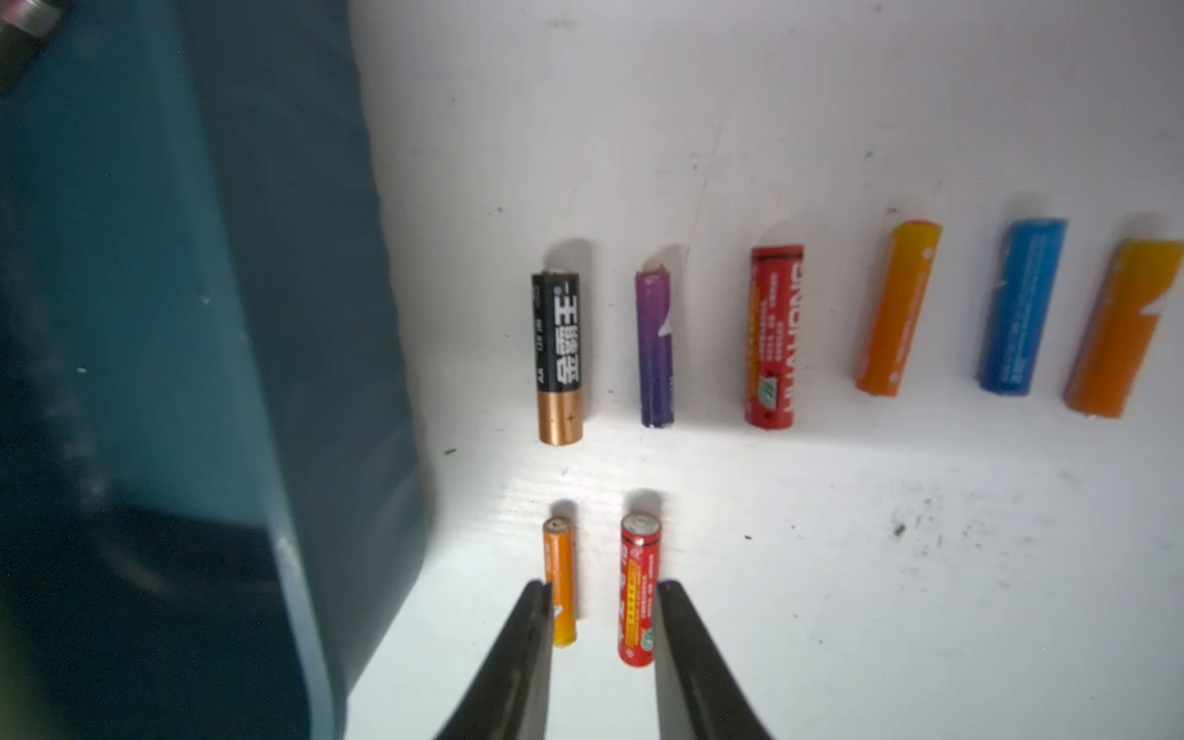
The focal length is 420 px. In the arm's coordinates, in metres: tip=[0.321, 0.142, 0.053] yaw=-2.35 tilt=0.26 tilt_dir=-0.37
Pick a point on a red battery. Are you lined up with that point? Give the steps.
Red battery: at (638, 589)
Where the gripper would land: (609, 498)
Gap right in the picture ≈ 0.010 m
Gap up in the picture ≈ -0.023 m
Picture right, in the arm's axes = (cos(yaw), sin(yaw)) = (cos(-2.35), sin(-2.35)) = (-0.703, -0.711)
Picture up, in the arm's axes = (-sin(yaw), cos(yaw)) = (0.711, -0.703)
Move = gap right × picture right + gap up × picture up = 0.010 × (-0.703, -0.711) + (-0.023) × (0.711, -0.703) = (-0.023, 0.009) m
Target = tip + move = (0.321, 0.142) + (-0.023, 0.009) = (0.298, 0.151) m
Length of the move = √((-0.023)² + 0.009²) = 0.025 m
Lined up (within 0.02 m)? 0.025 ≥ 0.02, so no
